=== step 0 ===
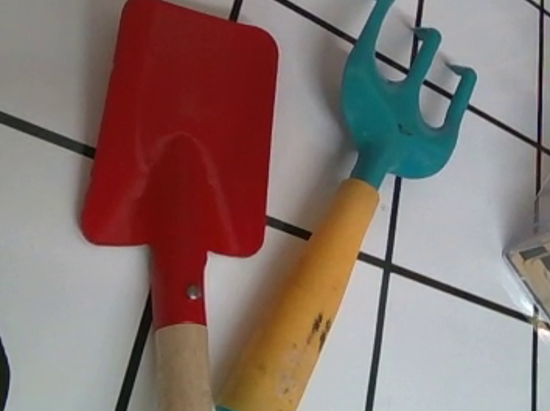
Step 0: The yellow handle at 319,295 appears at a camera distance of 218 mm.
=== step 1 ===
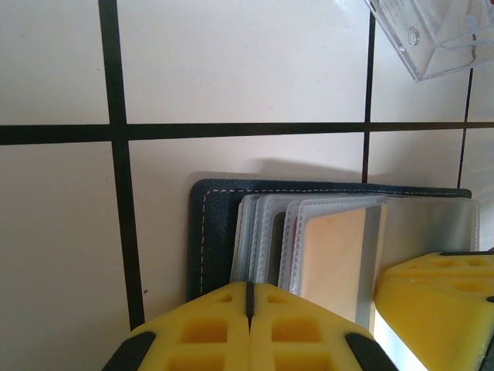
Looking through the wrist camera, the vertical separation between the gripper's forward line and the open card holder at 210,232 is 22 mm up.
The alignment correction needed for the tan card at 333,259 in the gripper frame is 29 mm to the right and 3 mm up.
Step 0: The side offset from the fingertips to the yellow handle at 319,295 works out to 8 mm to the right.
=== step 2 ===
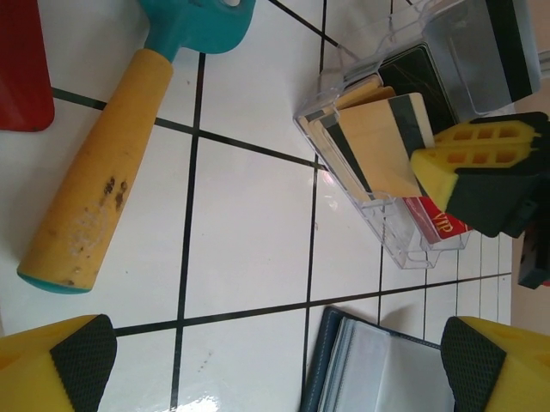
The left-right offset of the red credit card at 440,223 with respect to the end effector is 147 mm to the right.
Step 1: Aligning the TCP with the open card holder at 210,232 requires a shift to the left.
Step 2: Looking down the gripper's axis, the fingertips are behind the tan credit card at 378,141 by 155 mm.
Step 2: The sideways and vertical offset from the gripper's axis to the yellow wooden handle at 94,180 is 67 mm to the left and 26 mm up.
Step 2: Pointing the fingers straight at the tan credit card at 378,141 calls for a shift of 68 mm to the right and 11 mm up.
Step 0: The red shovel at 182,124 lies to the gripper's left.
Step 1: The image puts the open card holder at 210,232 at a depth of 88 mm.
